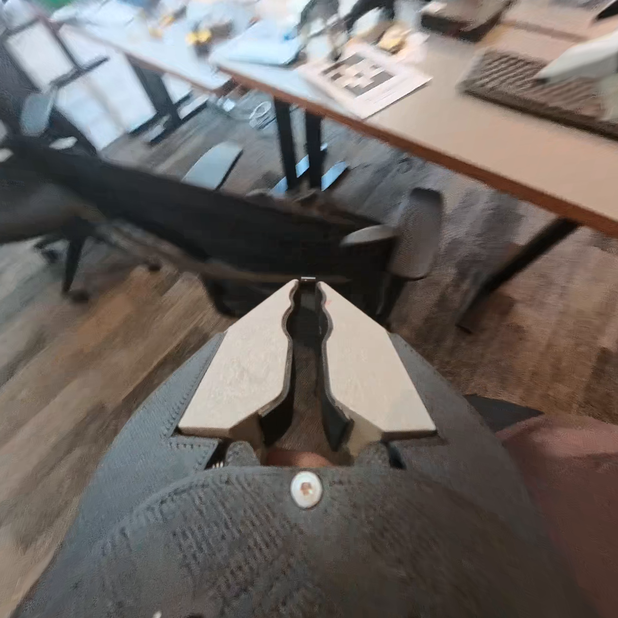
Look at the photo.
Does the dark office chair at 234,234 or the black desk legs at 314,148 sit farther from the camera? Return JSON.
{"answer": "black desk legs"}

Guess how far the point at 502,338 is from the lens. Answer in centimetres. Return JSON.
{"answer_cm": 114.8}

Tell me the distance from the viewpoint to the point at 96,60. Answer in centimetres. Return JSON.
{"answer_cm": 219.0}

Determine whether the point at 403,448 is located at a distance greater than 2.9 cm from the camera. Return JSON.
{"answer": true}

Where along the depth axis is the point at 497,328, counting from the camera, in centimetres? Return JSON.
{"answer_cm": 116.7}

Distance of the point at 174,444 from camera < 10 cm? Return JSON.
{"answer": true}

